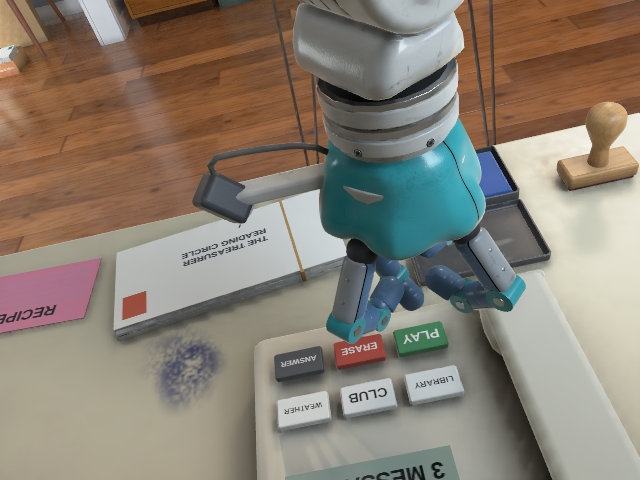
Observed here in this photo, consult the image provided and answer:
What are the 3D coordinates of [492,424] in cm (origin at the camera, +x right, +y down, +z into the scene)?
(10.3, 11.0, 32.7)

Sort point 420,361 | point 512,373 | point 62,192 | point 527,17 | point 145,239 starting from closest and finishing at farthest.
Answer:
point 512,373, point 420,361, point 145,239, point 62,192, point 527,17

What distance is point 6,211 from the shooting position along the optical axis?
209.9 cm

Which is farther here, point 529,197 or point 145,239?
point 145,239

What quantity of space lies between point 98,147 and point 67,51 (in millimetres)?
1155

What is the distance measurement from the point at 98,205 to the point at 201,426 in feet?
5.819

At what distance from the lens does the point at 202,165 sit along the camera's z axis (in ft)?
6.739

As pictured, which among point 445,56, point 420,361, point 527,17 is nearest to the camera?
point 445,56

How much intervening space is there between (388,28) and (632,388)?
0.312 metres

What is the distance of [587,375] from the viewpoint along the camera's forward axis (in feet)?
0.996

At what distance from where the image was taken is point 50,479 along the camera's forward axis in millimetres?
403

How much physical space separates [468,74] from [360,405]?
200.9cm

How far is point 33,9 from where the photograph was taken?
3.164 m

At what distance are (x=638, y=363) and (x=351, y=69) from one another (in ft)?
1.011

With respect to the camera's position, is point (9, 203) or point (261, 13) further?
point (261, 13)

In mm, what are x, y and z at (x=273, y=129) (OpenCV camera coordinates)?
(-180, -428, 2128)

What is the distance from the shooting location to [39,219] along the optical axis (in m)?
2.020

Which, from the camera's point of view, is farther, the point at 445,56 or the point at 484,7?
the point at 484,7

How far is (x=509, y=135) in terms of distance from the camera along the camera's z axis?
5.986 feet

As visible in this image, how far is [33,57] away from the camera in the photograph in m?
3.128

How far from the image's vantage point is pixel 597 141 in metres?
0.470

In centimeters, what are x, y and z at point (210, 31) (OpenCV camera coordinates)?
(-57.6, -109.8, 289.3)

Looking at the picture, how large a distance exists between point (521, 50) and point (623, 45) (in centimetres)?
35.9
